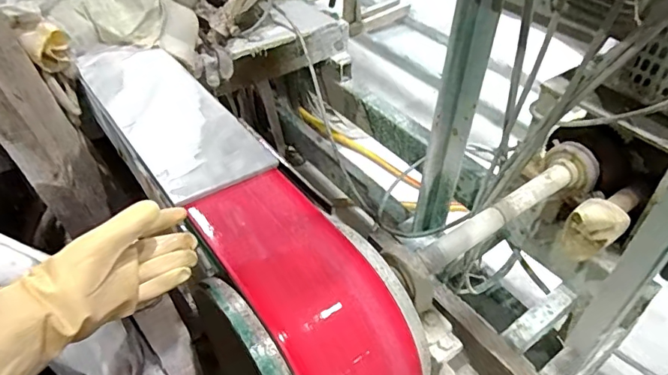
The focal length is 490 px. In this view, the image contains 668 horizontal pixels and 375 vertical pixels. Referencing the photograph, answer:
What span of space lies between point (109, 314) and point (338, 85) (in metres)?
0.978

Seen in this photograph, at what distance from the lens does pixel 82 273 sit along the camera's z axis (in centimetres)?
42.9

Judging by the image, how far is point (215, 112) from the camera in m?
0.747

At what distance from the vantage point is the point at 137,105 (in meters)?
0.749

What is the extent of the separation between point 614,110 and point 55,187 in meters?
0.944

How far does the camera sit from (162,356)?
2.149 ft

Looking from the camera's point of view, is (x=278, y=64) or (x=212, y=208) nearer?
(x=212, y=208)

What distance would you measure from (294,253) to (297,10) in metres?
0.843

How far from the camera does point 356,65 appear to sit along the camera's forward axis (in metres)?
2.088

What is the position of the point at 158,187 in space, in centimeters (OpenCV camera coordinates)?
(-22.6, 0.0, 63.4)

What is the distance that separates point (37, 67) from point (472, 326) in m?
0.826

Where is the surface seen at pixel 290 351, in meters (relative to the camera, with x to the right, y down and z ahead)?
(-0.049, 0.187, 0.562)

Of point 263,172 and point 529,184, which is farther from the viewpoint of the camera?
point 529,184

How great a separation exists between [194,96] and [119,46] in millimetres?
209

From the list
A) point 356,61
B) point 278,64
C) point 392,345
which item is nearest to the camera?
point 392,345

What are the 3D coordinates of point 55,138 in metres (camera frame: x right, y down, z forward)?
(-0.446, -0.079, 0.789)

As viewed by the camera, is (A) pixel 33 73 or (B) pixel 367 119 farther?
(B) pixel 367 119

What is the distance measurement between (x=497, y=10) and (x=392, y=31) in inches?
71.40

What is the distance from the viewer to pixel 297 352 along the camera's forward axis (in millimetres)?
560

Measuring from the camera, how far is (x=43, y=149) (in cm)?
76.4

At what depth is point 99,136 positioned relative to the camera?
1.037 metres

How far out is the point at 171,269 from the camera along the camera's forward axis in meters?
0.529

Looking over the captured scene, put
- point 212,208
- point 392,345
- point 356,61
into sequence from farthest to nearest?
point 356,61
point 212,208
point 392,345
